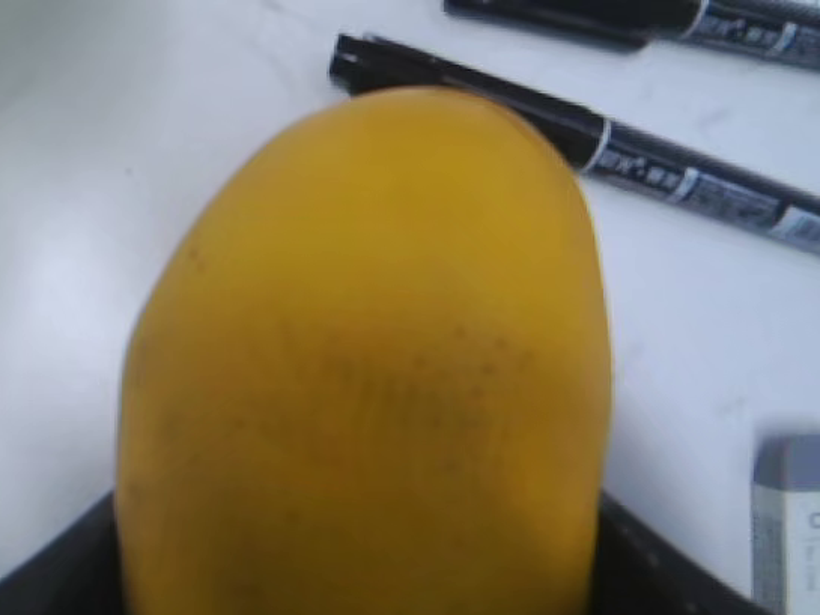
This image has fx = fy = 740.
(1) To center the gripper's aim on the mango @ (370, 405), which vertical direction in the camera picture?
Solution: up
